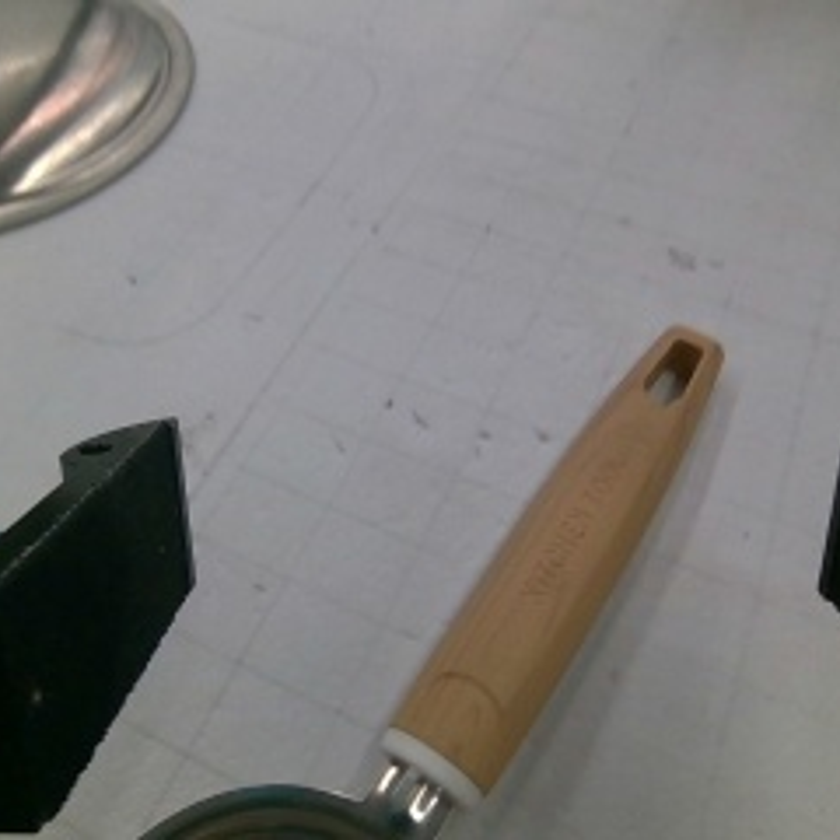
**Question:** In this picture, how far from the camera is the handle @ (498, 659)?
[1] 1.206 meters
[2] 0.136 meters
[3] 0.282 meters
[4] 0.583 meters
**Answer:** 2

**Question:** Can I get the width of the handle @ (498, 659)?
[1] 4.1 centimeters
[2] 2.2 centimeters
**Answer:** 2

